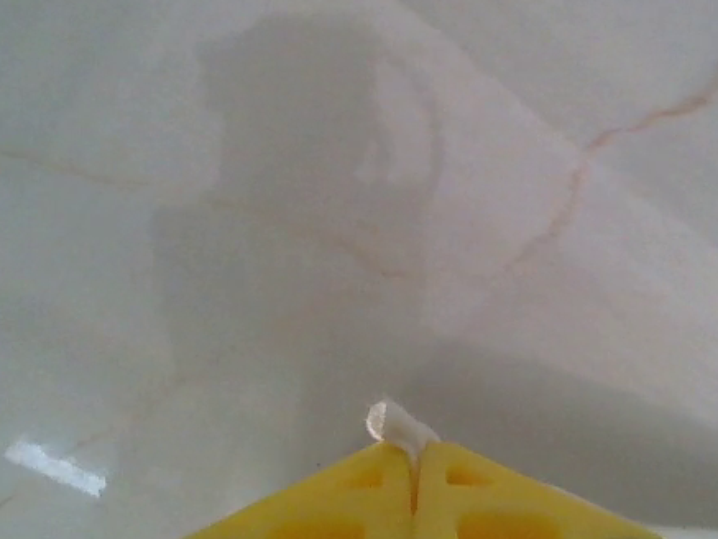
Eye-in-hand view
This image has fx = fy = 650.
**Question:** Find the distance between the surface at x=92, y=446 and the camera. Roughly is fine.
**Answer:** 0.13 metres

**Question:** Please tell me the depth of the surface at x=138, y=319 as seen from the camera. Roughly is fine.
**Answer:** 0.12 metres

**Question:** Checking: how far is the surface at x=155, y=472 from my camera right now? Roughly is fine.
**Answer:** 0.13 metres

